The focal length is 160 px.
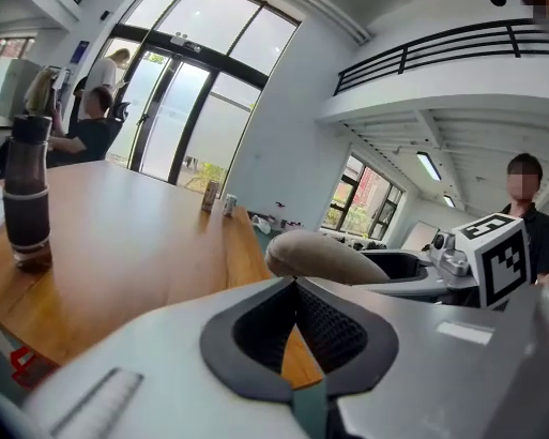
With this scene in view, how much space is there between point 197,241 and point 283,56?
3.53m

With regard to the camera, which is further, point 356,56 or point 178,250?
point 356,56

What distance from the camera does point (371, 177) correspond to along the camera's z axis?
416.9 centimetres

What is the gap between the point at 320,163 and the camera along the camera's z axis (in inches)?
126.68

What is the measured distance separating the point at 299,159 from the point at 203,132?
188.6cm

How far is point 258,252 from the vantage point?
578 mm

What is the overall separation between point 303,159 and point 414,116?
2.12 metres

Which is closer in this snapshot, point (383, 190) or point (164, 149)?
point (164, 149)

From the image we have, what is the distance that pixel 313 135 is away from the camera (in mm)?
2926

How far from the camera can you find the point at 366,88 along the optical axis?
5.736 ft

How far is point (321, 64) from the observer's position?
231.9cm

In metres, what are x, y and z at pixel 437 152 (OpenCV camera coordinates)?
(2.763, -1.081, 1.788)

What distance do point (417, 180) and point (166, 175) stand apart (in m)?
6.57

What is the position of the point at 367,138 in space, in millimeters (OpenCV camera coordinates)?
(2158, -1875, 3087)

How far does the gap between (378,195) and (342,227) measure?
5.440ft

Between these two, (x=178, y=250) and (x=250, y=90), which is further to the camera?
(x=250, y=90)

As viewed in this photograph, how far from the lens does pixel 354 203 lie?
4.34m

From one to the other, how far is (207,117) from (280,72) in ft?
5.29

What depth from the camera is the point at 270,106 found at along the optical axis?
2524mm

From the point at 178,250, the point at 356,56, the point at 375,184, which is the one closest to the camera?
the point at 178,250

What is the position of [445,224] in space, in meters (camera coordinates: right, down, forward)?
(5.652, 0.359, 3.681)

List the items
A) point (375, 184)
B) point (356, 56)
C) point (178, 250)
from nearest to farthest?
point (178, 250), point (356, 56), point (375, 184)

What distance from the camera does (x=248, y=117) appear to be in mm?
2679
